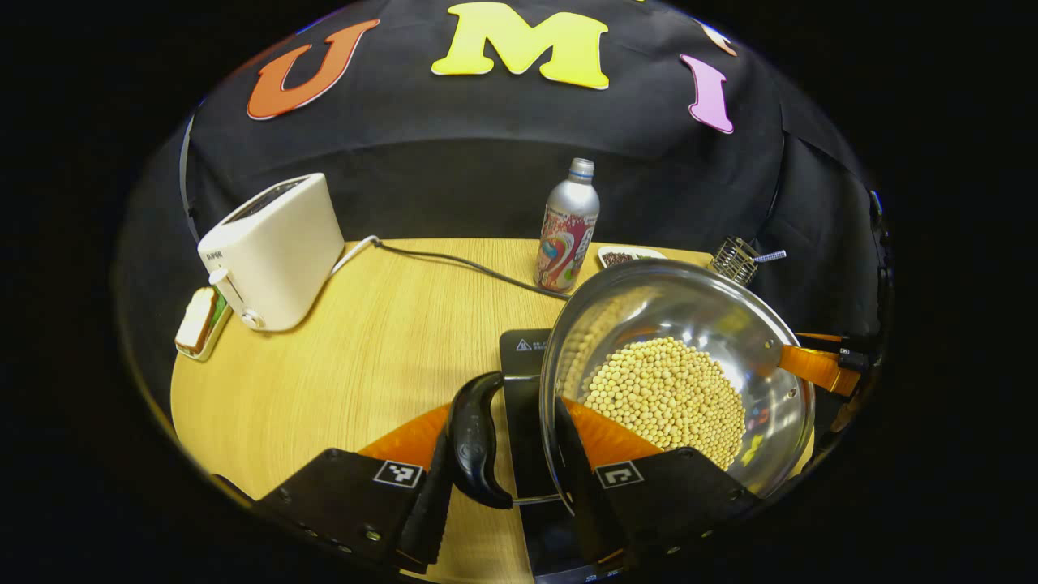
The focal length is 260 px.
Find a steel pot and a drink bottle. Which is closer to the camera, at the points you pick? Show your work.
Steel pot: pixel (730, 324), depth ≈ 19.9 cm
Drink bottle: pixel (568, 226), depth ≈ 26.5 cm
Compare the depths: 19.9 < 26.5
Closer: steel pot
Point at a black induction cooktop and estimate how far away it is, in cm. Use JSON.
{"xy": [523, 349], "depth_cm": 19.7}
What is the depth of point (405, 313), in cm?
29.0
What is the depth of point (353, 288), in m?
0.307
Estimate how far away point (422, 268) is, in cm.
35.6
